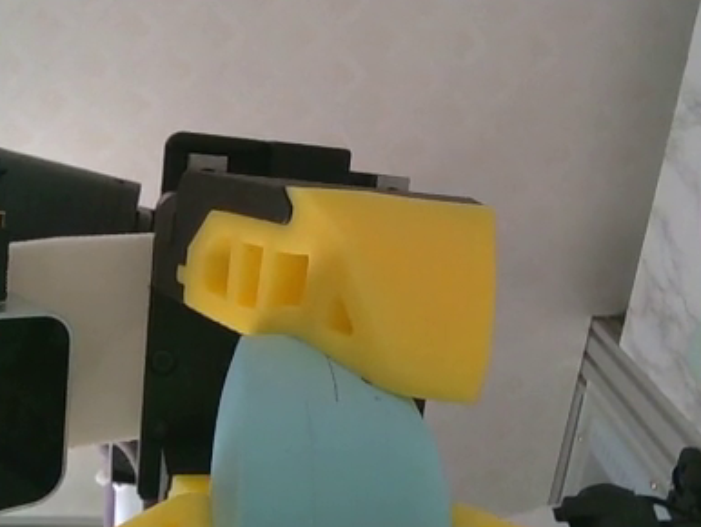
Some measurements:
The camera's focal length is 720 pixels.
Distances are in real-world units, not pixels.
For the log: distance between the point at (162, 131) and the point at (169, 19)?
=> ~100 mm
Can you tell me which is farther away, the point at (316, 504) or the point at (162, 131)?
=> The point at (162, 131), it's more distant.
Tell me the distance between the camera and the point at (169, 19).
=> Looks like 626 mm.
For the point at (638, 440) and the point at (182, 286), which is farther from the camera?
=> The point at (638, 440) is the farther one.
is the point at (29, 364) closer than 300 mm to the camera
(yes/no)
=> Yes
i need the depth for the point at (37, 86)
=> It's 630 mm away.
